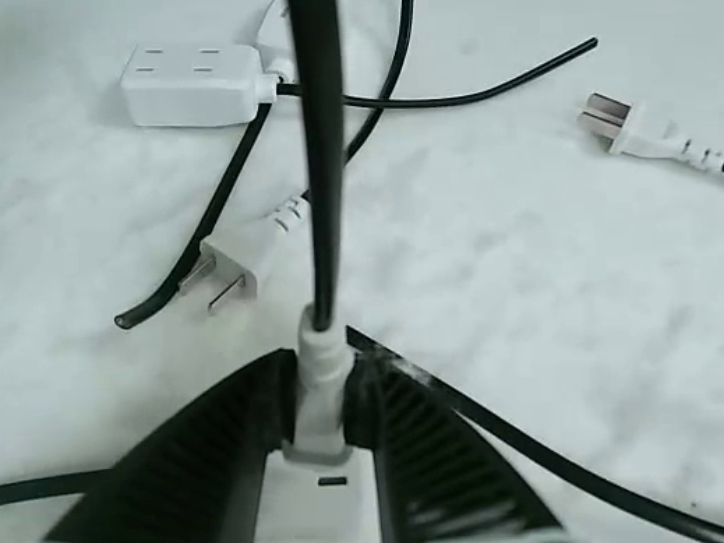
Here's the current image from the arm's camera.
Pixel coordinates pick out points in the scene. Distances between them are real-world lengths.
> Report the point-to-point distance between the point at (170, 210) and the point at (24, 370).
About 70 millimeters.
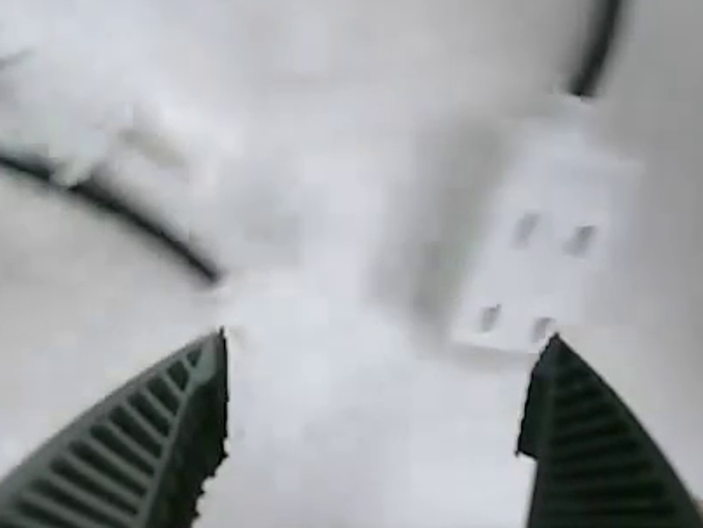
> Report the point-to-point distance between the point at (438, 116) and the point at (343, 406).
About 78 millimeters.
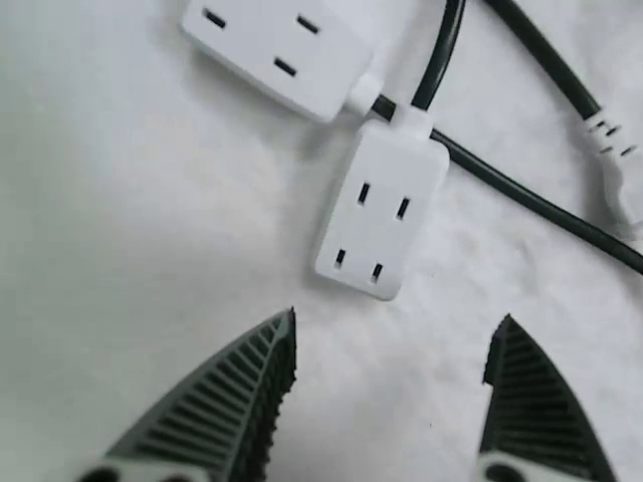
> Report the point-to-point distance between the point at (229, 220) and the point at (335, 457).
About 111 millimeters.
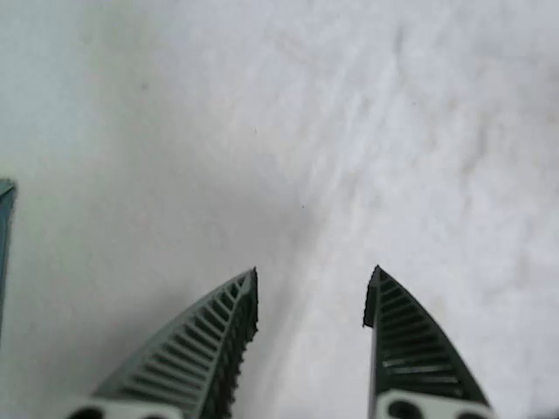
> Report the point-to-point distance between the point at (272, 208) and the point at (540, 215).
About 99 millimeters.
